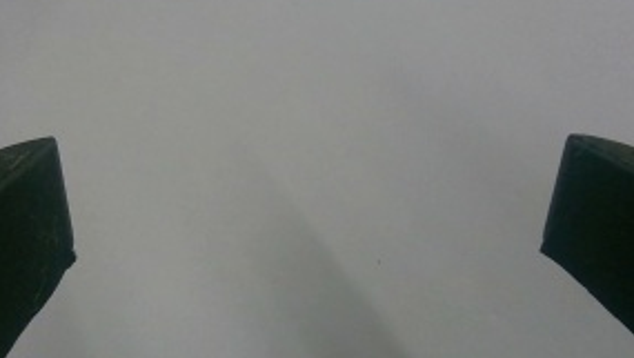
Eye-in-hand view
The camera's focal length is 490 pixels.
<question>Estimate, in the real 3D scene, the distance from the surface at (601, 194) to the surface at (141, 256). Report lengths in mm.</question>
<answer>141 millimetres</answer>
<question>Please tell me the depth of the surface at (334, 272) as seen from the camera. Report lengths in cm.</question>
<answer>17.1 centimetres</answer>
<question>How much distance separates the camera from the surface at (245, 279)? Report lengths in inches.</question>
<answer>6.6 inches</answer>
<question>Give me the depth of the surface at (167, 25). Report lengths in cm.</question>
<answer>22.7 centimetres</answer>
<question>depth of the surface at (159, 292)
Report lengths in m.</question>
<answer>0.163 metres</answer>
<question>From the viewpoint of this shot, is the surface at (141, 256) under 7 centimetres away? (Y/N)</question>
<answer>N</answer>
